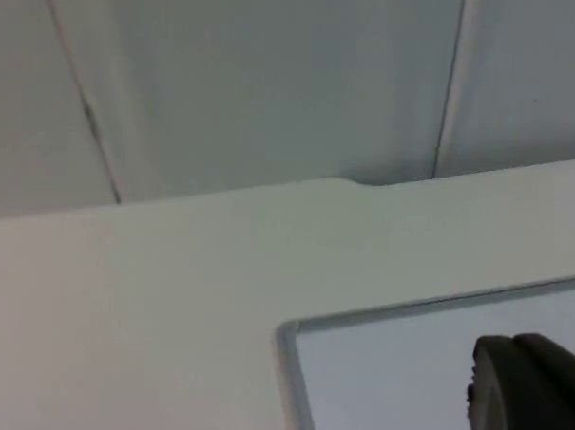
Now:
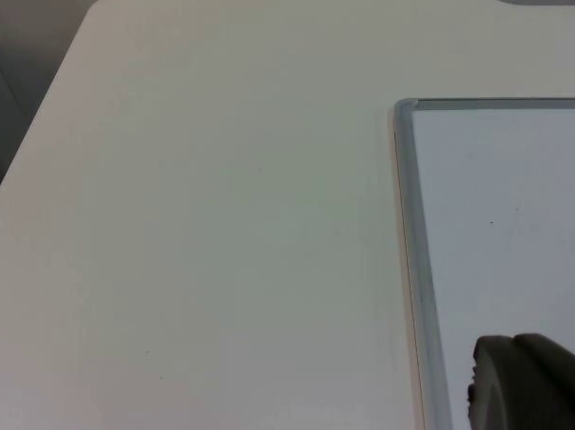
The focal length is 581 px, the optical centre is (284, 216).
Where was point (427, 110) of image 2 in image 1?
[310, 332]
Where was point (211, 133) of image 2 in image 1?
[76, 407]
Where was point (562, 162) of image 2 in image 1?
[451, 377]
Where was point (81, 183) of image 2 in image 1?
out of view
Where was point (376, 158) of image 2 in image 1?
[266, 407]
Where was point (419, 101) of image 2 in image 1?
[300, 323]
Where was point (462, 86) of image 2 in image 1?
[339, 294]
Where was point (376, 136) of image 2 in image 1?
[262, 375]
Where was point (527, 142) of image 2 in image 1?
[413, 356]
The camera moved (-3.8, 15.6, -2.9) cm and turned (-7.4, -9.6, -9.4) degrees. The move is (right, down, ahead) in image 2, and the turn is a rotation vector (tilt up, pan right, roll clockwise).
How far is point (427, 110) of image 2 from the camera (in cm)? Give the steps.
Same point in image 1: (310, 332)
Lens distortion: small
Without the rotation = (310, 332) rotated by (7.4, 9.6, 9.4) degrees = (394, 268)
Parallax in y = 268 − 110 = 158 px
Pixels from centre = 268 − 216 = 52 px
Depth = (focal length × move down − pixels from centre × move ahead) / parallax = (581 × 15.6 − 52 × (-2.9)) / 158 = (9063.6 − (-150.8)) / 158 = 9214.4 / 158 = 58.3 cm
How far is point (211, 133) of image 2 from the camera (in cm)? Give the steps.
Same point in image 1: (76, 407)
Lens distortion: small
Without the rotation = (76, 407) rotated by (7.4, 9.6, 9.4) degrees = (165, 294)
Parallax in y = 294 − 133 = 161 px
Pixels from centre = 294 − 216 = 78 px
Depth = (focal length × move down − pixels from centre × move ahead) / parallax = (581 × 15.6 − 78 × (-2.9)) / 161 = (9063.6 − (-226.2)) / 161 = 9289.8 / 161 = 57.7 cm
